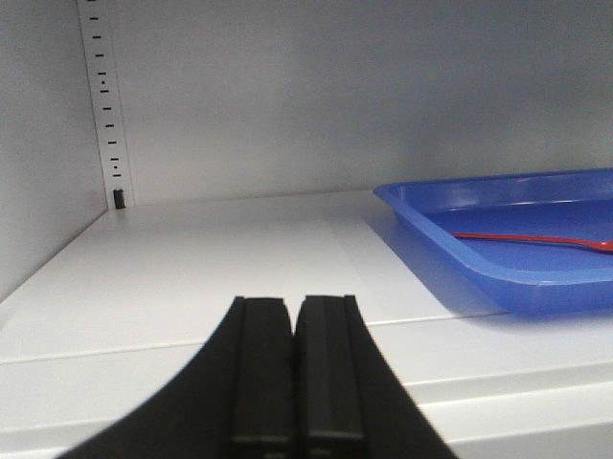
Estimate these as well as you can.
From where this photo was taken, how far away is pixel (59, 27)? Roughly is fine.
Approx. 47 cm

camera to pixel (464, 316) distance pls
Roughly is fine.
Approx. 26 cm

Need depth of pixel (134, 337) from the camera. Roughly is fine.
Approx. 26 cm

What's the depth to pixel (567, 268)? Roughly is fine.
Approx. 32 cm

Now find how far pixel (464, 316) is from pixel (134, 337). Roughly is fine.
Approx. 18 cm

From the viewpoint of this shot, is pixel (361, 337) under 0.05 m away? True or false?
False

